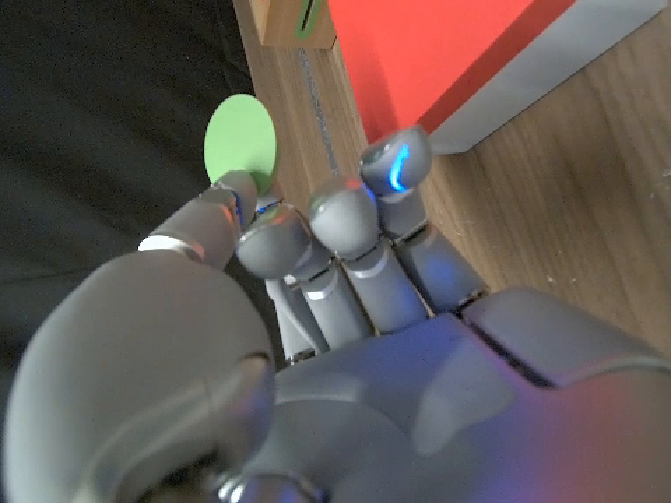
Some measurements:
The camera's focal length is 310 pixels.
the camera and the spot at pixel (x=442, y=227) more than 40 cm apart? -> no
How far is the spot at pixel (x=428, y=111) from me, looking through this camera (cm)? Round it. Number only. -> 16
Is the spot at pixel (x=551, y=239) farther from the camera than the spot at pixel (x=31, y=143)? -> no
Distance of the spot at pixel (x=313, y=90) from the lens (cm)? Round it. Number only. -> 44
